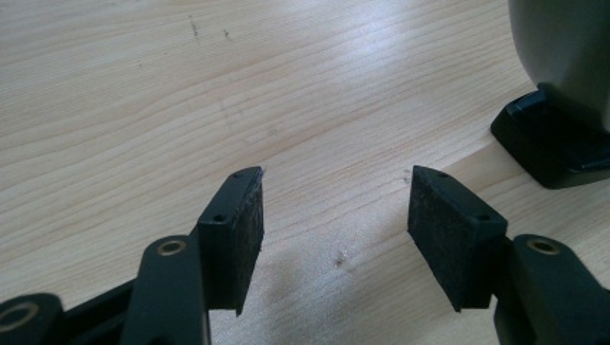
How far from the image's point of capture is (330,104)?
185 mm

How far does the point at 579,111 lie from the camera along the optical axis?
10.5 centimetres

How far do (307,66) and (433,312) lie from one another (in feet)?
0.513

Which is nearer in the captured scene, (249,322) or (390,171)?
(249,322)

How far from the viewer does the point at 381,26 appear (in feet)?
0.727

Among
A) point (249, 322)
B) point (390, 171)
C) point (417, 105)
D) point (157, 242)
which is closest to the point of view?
point (157, 242)

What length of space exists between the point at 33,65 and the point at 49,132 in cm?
7.5

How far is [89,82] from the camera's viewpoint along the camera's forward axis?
0.683 feet

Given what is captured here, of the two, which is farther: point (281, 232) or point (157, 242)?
point (281, 232)

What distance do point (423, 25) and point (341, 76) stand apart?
79 millimetres

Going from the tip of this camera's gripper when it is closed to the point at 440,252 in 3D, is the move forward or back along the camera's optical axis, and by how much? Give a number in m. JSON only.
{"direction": "back", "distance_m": 0.028}

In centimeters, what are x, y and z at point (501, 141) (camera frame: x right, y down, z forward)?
(10.2, -1.6, 16.1)

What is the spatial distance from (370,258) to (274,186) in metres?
0.058

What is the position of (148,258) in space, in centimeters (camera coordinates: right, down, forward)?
(-3.2, 1.8, 6.3)

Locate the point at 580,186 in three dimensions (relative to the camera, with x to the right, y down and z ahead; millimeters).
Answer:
(130, 7, 146)

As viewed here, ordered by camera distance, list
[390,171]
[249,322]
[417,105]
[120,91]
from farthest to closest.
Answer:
[120,91], [417,105], [390,171], [249,322]

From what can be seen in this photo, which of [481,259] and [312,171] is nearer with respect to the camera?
[481,259]

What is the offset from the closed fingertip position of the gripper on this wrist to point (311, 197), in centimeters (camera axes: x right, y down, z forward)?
(-0.7, 0.5, 3.9)

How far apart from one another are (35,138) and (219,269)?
7.26 inches

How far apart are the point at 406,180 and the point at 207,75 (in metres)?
0.142

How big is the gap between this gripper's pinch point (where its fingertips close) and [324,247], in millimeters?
36

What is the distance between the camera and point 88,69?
0.215 metres

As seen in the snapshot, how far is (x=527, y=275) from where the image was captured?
0.194 feet

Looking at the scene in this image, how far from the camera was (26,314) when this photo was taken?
5.1 centimetres

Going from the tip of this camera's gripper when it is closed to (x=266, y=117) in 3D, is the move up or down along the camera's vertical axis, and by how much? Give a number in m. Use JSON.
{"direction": "up", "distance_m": 0.040}

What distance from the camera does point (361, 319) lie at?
122mm

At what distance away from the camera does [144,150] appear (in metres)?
0.175
